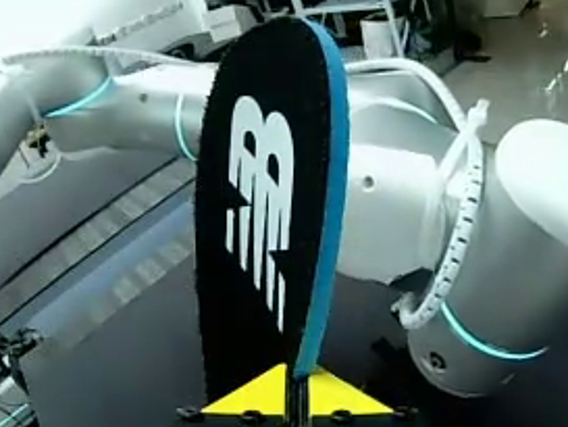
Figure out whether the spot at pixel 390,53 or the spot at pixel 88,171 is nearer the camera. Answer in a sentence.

I'd say the spot at pixel 88,171.

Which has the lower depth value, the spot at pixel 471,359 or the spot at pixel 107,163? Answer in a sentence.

I'd say the spot at pixel 471,359.

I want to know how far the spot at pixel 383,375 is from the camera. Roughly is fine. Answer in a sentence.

It's roughly 2 feet from the lens.

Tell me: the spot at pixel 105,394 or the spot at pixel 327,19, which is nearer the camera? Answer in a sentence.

The spot at pixel 105,394 is closest.

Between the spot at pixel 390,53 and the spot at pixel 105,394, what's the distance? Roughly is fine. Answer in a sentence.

It comes to 12 feet.

